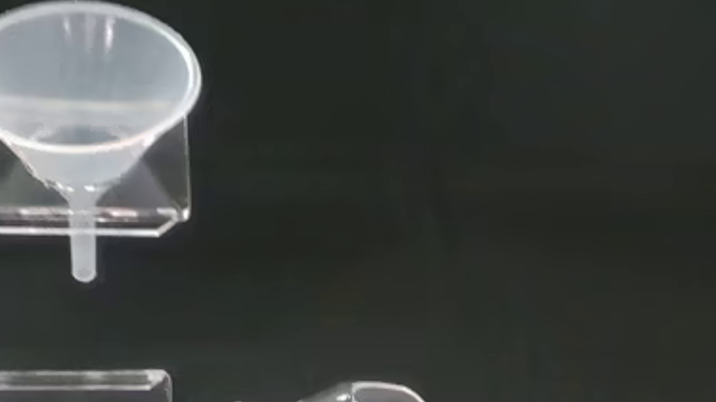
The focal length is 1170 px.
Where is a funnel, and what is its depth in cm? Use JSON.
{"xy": [79, 83], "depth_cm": 47.1}
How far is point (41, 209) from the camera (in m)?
0.436
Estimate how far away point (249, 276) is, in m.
0.685
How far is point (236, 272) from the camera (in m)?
0.687
